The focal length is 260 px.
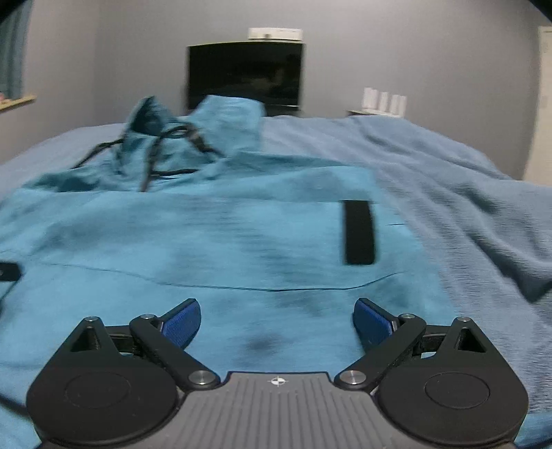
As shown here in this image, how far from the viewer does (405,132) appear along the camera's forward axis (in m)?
0.639

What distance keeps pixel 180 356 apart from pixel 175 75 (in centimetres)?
245.8

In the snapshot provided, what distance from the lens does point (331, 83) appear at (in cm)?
173.9

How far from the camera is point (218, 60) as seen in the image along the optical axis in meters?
1.605

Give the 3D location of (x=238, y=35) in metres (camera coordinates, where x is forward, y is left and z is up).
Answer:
(1.595, 0.349, 1.672)

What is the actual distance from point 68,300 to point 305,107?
2069 mm

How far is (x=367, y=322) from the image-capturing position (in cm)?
11.6

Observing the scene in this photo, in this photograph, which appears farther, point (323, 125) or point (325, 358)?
point (323, 125)

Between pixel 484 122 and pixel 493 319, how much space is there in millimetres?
2535

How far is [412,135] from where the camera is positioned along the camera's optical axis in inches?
23.99

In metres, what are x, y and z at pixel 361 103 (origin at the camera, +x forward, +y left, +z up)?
(1.789, -0.647, 1.091)

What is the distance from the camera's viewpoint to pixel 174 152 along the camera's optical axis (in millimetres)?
342

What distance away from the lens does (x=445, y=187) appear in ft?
1.134

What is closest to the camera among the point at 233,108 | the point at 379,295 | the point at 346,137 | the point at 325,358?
the point at 325,358

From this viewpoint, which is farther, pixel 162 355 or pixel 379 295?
pixel 379 295

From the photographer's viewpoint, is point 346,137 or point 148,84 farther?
point 148,84

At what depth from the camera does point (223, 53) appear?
1.570 meters

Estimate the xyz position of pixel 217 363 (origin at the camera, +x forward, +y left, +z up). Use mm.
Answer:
(136, 38, -73)

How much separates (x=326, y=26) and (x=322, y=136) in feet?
5.458

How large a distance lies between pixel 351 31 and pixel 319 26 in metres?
0.254

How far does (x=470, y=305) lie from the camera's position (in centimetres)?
18.5

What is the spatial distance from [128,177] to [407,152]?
0.571 m

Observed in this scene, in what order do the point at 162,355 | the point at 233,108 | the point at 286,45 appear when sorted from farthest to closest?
the point at 286,45 → the point at 233,108 → the point at 162,355
